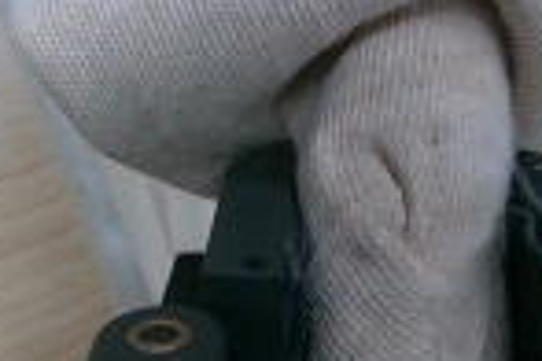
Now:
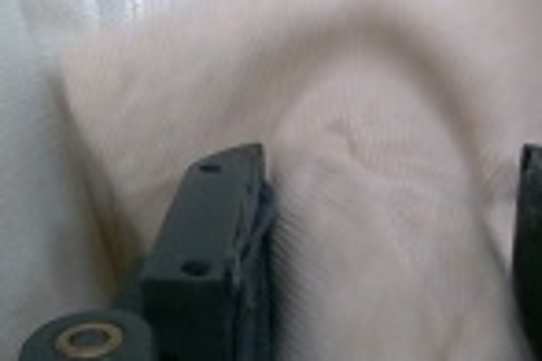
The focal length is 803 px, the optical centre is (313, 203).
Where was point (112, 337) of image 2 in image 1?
on the gripper
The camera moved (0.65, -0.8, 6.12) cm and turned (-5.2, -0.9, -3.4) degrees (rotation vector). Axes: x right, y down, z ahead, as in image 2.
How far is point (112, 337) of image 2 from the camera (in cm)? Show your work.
In image 1: it moves with the camera, so can't triangulate
Depth by eye ≈ 7.2 cm
